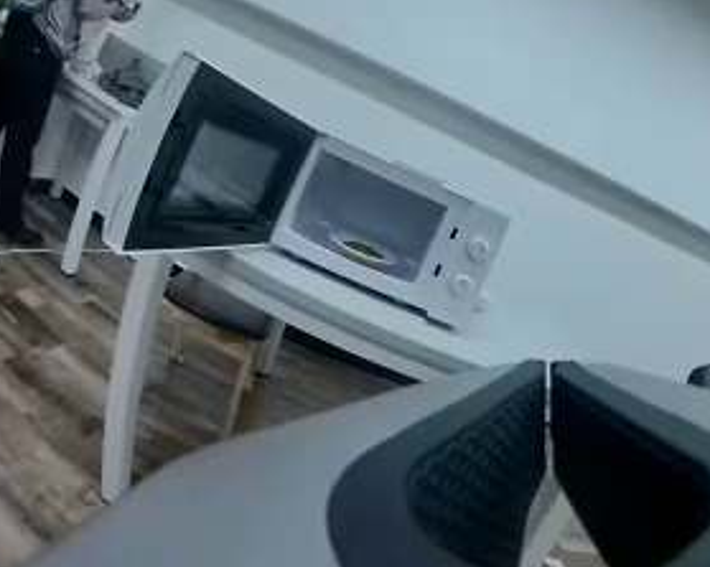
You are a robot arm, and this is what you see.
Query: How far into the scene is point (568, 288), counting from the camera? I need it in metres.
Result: 1.872
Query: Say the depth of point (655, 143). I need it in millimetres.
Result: 1509
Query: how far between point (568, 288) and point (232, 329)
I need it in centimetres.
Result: 160.0
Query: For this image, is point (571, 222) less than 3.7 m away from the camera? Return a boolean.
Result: True
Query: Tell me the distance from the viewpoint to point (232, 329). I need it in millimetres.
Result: 1225
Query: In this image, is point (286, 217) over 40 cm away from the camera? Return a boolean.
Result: True
